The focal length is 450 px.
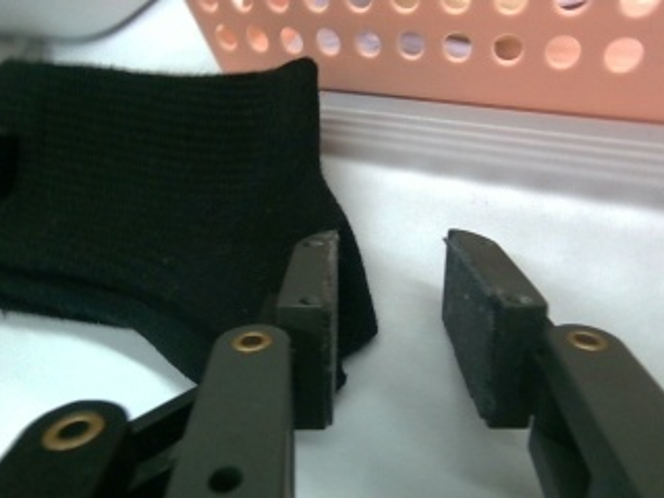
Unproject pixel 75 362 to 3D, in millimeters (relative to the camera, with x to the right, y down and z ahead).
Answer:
(-71, 31, 128)

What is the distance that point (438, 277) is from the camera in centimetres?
11.5

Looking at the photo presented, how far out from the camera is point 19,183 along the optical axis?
14.6 cm

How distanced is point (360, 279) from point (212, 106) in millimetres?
67

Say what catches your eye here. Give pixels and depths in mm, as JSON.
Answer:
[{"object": "sock", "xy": [123, 177], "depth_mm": 136}]

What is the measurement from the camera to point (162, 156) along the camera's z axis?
0.13m

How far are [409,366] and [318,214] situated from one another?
44 mm

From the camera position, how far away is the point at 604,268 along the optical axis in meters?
0.10

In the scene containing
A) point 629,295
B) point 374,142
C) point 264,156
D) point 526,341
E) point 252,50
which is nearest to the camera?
point 526,341

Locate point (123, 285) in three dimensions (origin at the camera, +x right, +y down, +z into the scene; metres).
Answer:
(-0.053, 0.009, 0.117)

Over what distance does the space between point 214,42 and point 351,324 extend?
0.430 feet

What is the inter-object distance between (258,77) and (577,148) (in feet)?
0.31

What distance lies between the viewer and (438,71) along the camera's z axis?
0.14 m

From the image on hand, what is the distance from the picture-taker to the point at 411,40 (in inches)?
5.55

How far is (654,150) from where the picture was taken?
0.12 m

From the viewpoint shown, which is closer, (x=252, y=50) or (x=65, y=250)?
(x=65, y=250)

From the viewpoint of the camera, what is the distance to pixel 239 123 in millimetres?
130

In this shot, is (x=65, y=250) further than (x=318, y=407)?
Yes
